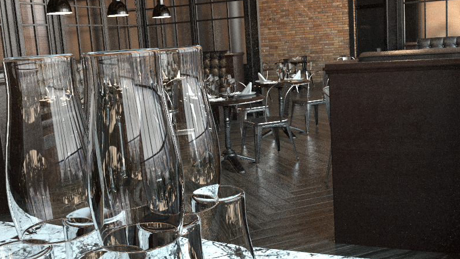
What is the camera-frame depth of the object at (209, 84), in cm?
565.7
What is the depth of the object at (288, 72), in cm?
698.5
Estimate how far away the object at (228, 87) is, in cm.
537.0
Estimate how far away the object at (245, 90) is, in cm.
561.6
